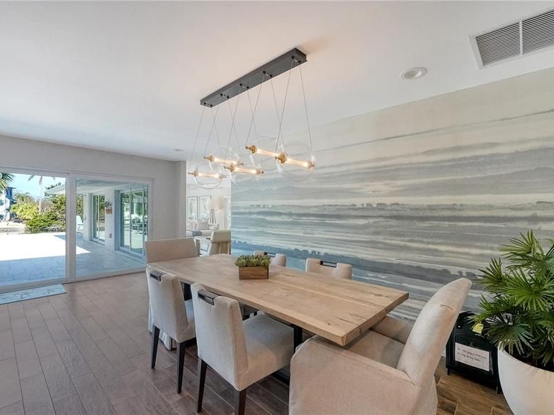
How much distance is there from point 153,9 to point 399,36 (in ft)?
5.09

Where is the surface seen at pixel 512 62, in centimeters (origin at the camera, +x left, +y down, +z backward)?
(-182, -112, -187)

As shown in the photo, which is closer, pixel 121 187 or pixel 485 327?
pixel 485 327

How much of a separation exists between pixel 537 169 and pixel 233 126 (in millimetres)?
3362

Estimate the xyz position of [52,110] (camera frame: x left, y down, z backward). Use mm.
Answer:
(2622, -1145, -3277)

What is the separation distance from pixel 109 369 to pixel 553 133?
162 inches

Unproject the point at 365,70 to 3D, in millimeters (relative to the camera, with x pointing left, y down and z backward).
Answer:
(-752, -1155, -2139)

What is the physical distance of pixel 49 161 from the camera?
16.2 ft

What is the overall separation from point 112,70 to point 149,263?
1.93m

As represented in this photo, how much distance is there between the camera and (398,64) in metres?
2.03

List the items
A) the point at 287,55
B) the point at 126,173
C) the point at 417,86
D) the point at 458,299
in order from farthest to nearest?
the point at 126,173
the point at 417,86
the point at 287,55
the point at 458,299

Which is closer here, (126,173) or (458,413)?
(458,413)

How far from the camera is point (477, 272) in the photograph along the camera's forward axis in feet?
7.34

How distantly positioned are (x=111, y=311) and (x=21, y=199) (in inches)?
116

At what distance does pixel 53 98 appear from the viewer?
292 centimetres

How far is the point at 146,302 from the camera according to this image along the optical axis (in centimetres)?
400

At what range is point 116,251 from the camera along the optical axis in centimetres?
622

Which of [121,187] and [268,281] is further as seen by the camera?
[121,187]

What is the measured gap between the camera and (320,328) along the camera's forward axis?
1314 millimetres

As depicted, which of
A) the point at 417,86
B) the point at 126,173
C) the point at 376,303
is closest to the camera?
the point at 376,303

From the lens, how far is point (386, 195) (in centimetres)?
290

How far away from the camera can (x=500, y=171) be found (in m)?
2.15

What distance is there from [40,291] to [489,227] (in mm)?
6360
